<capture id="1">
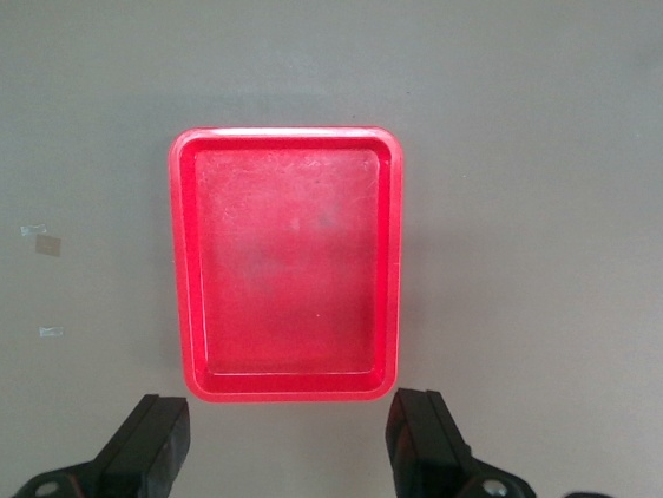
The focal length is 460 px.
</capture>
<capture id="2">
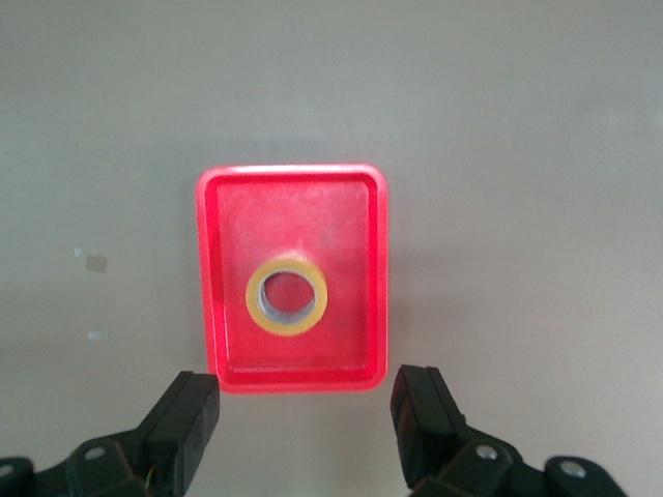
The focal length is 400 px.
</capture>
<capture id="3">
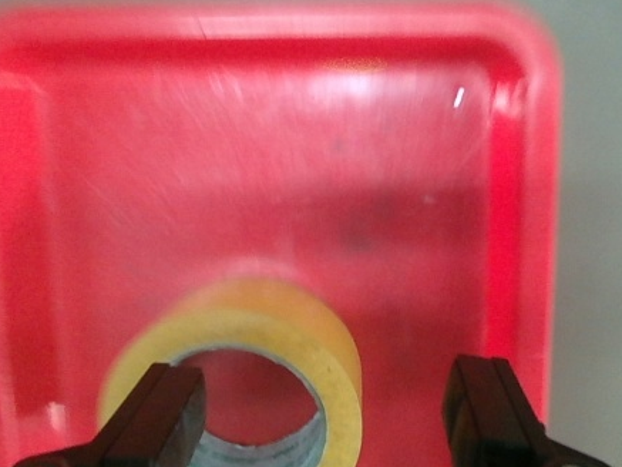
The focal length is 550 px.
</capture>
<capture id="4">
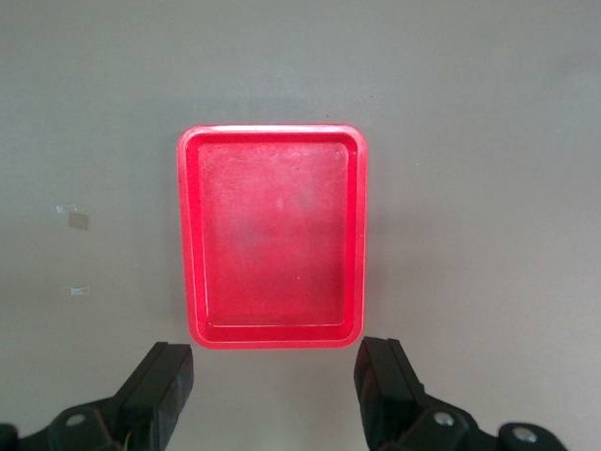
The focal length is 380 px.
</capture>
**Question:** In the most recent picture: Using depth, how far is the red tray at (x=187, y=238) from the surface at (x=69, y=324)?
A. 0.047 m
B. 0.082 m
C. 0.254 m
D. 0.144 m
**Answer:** C.

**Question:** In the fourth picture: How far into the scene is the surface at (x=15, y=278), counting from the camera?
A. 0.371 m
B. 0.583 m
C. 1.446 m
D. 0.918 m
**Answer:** B.

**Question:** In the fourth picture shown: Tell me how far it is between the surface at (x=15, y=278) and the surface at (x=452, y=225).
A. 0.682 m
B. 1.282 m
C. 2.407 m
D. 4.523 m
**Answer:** A.

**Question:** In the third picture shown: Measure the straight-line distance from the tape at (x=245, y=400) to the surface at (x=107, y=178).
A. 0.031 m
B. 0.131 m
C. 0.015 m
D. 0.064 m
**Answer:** B.

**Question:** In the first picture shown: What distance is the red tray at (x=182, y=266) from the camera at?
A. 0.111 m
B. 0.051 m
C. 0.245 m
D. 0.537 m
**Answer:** D.

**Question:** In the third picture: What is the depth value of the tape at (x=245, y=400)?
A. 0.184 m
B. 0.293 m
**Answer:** B.

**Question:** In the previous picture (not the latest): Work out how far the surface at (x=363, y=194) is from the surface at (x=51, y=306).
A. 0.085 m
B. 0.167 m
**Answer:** B.

